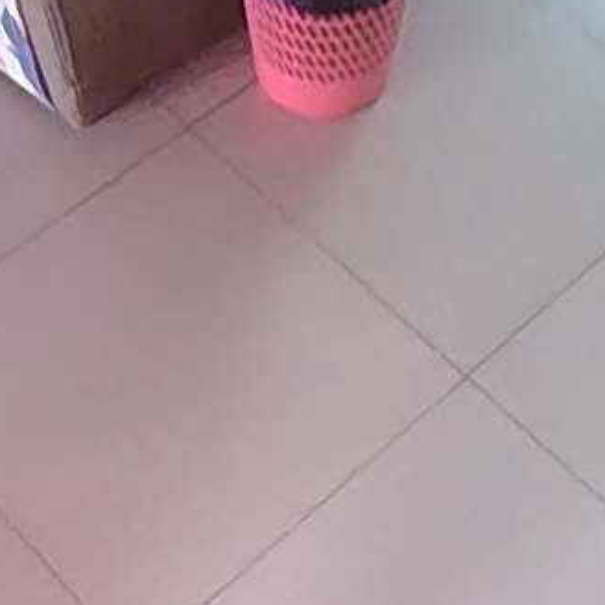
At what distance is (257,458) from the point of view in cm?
157.5

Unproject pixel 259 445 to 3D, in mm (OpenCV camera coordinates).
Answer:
(-63, 208, 1589)

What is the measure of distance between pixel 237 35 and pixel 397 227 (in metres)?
0.41

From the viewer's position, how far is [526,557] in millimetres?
1425

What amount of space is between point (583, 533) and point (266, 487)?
0.44 meters

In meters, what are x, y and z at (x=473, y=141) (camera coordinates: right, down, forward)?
(0.288, -0.269, 1.903)

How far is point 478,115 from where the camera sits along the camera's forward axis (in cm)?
190.1

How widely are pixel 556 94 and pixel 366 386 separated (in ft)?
2.12

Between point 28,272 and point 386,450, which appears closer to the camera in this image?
point 386,450

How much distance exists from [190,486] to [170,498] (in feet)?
0.12

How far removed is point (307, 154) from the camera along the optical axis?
6.250 ft

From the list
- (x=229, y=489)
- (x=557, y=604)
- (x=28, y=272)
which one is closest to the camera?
(x=557, y=604)

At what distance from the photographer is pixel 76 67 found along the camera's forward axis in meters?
1.70

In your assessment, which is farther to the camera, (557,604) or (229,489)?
(229,489)

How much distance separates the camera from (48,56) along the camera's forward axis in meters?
1.63

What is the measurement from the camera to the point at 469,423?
1502 mm

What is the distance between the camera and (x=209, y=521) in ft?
5.03

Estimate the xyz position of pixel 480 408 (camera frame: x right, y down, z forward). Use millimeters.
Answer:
(245, 146, 1508)

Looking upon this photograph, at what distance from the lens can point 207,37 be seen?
5.989 ft

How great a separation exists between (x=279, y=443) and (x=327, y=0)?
62.4cm

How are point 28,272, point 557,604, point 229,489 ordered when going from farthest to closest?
point 28,272 → point 229,489 → point 557,604

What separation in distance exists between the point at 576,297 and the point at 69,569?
0.86m
